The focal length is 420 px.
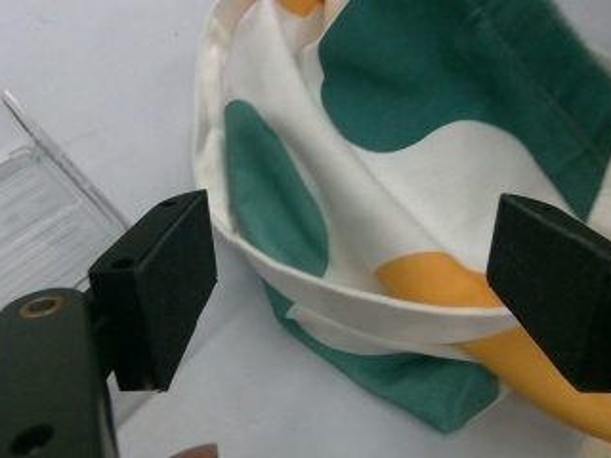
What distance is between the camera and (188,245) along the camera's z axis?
9.3cm

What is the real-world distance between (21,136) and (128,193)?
0.086m

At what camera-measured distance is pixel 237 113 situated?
0.726 feet

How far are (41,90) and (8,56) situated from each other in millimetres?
47

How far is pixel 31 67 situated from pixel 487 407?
1.207ft

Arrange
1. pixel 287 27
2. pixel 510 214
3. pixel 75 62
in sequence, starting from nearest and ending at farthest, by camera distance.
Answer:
pixel 510 214 → pixel 287 27 → pixel 75 62

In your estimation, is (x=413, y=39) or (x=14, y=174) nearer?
(x=413, y=39)

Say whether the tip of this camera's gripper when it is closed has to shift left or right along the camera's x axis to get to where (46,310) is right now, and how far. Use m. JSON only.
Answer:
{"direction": "left", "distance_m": 0.055}

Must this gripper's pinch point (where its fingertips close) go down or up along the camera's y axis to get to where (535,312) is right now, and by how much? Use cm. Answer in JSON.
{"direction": "down", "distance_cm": 2.3}

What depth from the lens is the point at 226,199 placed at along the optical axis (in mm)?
221

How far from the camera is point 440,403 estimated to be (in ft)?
0.622

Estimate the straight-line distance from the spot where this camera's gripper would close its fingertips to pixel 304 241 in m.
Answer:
0.098

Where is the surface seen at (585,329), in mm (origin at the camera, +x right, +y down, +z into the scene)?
(52, 19, 75)

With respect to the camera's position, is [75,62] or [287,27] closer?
[287,27]

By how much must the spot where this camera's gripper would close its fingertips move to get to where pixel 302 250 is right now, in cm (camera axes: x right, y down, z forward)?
(-1.1, 1.5, 9.6)

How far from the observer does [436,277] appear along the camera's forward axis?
167 millimetres

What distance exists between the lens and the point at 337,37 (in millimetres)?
245

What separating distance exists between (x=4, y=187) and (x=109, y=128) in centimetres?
7.0

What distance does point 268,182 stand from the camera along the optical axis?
0.215 meters

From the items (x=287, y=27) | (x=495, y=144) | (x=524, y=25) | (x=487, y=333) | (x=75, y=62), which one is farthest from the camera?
(x=75, y=62)

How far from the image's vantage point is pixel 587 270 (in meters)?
0.075

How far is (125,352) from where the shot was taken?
77mm

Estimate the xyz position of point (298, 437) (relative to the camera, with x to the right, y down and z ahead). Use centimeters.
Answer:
(-0.3, 9.8, 19.4)

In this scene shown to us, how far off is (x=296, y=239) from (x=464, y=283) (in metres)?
0.082

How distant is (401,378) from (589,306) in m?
0.138

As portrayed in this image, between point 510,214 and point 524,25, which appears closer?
point 510,214

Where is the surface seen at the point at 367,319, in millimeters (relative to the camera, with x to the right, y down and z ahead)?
(25, 37, 168)
